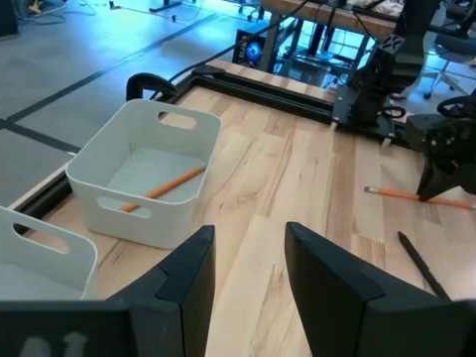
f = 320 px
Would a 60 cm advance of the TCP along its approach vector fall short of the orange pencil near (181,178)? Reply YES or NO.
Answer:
NO.
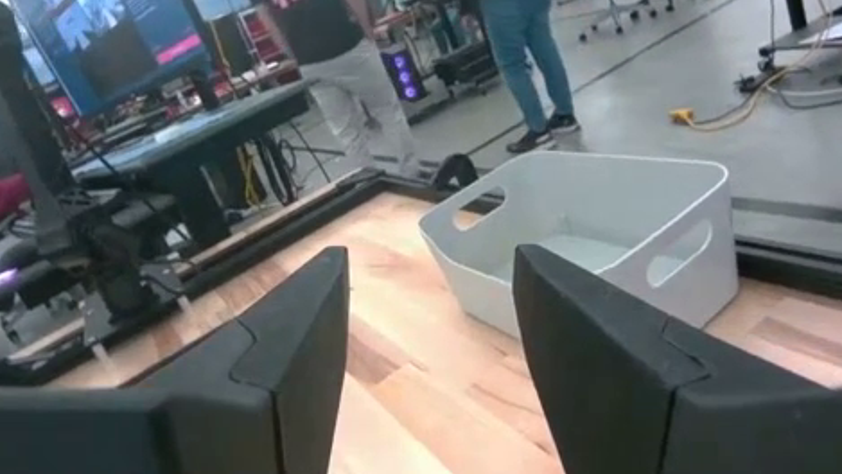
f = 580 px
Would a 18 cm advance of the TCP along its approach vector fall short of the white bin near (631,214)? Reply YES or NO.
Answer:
YES.
